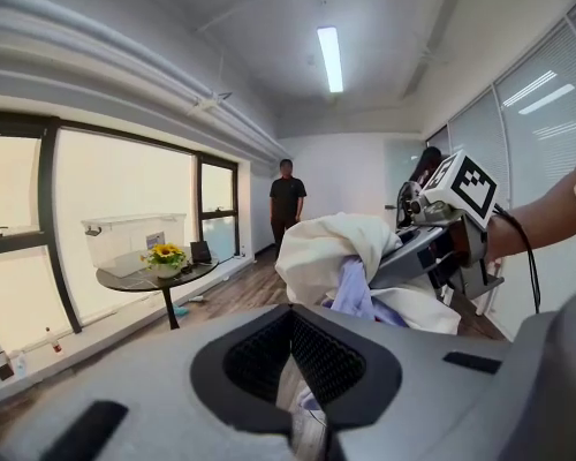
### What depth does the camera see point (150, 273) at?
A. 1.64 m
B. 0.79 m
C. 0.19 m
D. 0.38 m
B

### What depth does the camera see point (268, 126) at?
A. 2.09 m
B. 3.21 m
B

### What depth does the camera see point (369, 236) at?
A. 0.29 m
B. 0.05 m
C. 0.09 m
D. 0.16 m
D

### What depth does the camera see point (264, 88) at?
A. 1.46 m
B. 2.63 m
B

